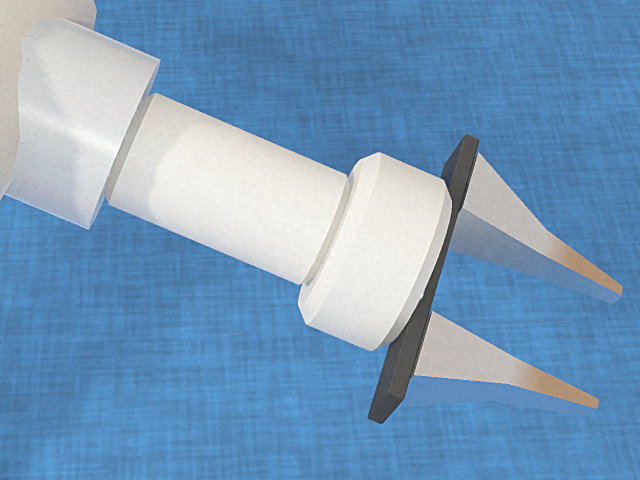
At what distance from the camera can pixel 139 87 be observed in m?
0.520

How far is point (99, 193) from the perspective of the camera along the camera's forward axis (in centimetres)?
52.0

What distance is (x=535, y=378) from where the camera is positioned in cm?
54.2

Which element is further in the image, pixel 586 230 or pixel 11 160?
pixel 586 230

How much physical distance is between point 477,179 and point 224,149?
0.097 meters

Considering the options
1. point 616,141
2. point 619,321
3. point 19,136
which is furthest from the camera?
point 616,141

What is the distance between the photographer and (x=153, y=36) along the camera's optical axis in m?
1.193

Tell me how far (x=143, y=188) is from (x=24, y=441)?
418 mm

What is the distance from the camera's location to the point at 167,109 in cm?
53.4

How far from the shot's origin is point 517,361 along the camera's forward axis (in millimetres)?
542

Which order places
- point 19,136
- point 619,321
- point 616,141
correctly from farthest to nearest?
point 616,141 → point 619,321 → point 19,136

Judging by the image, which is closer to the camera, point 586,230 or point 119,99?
point 119,99

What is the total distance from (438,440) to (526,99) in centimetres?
33.2

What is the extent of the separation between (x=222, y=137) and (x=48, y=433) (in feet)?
1.398

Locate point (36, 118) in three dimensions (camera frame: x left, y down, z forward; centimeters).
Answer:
(9.3, -4.0, 51.2)

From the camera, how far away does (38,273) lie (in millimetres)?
1007

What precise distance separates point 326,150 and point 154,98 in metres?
0.571

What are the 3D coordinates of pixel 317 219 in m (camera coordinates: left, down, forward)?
(0.001, -0.007, 0.532)

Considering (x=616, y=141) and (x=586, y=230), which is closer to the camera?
(x=586, y=230)

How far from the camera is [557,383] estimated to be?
0.545 meters

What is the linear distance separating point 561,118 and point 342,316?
639 mm

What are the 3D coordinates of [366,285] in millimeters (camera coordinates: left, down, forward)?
(-16, 15, 524)

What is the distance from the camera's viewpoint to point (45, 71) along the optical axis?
51.3 cm
